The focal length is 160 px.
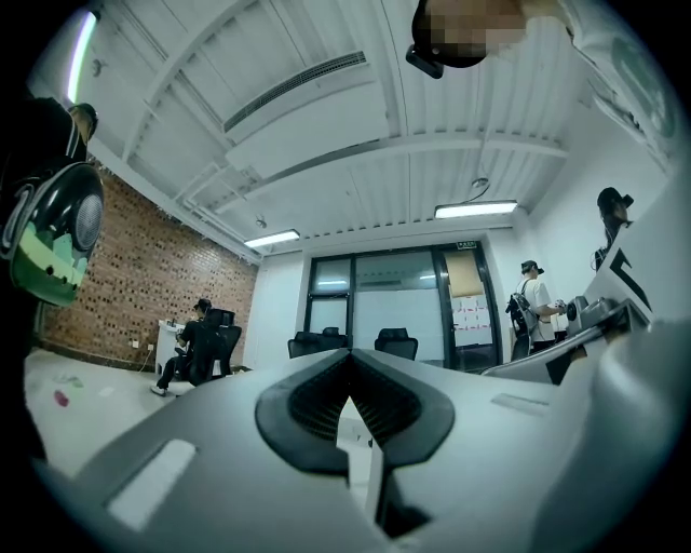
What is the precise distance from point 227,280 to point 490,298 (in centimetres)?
491.5

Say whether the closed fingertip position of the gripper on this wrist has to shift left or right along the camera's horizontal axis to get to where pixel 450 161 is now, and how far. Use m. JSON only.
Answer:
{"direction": "right", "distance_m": 1.247}

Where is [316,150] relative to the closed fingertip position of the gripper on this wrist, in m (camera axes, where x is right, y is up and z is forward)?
(-0.295, 1.176, 1.193)

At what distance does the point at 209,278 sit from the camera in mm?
2491

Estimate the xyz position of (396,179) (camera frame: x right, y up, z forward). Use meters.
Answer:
(0.650, 1.205, 1.941)

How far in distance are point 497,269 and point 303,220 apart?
11.175 ft

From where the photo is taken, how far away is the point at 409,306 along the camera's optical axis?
267.4 centimetres

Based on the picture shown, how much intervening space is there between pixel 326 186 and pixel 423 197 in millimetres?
1427

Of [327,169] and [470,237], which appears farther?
[470,237]

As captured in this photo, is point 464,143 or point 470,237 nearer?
point 464,143

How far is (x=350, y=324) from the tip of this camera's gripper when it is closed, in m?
2.870

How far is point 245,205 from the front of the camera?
238.9cm

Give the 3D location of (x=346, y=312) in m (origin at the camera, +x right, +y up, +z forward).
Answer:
(-0.030, -0.784, 2.965)

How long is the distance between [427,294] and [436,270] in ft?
1.552

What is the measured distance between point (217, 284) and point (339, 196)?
2.769 metres

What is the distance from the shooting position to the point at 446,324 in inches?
91.98

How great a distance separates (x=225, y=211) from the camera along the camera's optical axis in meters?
2.401

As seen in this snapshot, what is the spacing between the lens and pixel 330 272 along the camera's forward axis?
134.62 inches

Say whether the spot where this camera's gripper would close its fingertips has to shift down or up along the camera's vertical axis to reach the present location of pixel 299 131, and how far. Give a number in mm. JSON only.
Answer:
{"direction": "up", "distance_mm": 1258}

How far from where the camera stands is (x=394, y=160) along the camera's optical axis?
167.4cm

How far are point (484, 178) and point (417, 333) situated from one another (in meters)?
2.376

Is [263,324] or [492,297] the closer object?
[492,297]

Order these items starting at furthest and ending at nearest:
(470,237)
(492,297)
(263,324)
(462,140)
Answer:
(263,324)
(470,237)
(492,297)
(462,140)

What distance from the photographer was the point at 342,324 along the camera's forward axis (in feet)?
9.507

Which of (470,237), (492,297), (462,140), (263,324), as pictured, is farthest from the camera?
(263,324)

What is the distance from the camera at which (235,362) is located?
2.700 metres

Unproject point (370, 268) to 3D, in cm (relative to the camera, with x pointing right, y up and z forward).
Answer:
(45.8, 4.6, 317.4)
